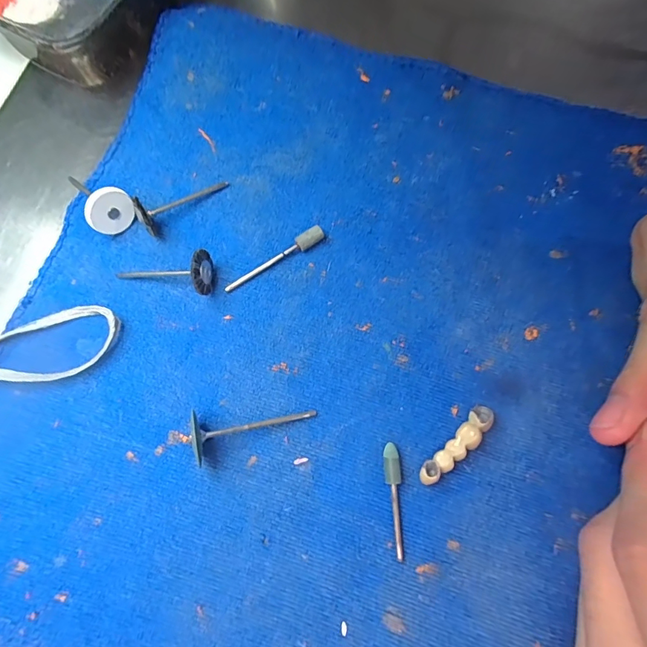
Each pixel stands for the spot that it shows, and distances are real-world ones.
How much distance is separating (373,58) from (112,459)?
0.734ft

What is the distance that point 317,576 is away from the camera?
151 mm

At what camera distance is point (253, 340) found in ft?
0.57

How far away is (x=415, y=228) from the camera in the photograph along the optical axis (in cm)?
18.9

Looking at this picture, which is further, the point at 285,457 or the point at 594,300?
the point at 594,300

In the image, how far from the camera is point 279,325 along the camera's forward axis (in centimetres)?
17.6

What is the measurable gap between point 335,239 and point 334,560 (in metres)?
0.13

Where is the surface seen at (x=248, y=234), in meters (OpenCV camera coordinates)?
(-0.034, -0.040, 0.188)

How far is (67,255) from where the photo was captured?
0.602 ft

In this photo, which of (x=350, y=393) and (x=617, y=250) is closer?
(x=350, y=393)

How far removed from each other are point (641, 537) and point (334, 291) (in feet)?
0.42

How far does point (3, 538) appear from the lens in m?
0.15

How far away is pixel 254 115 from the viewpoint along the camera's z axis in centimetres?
20.5

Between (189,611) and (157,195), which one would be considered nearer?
(189,611)

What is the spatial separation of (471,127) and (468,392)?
0.13 metres

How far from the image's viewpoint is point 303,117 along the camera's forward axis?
206 millimetres

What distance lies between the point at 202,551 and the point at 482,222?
18.0 cm

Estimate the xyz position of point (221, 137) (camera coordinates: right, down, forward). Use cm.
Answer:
(-4.9, -9.0, 20.1)

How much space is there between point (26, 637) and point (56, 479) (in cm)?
5.1

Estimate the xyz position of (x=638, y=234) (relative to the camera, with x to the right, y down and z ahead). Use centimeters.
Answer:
(13.1, -3.7, 17.3)

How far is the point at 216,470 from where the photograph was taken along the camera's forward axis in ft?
0.52
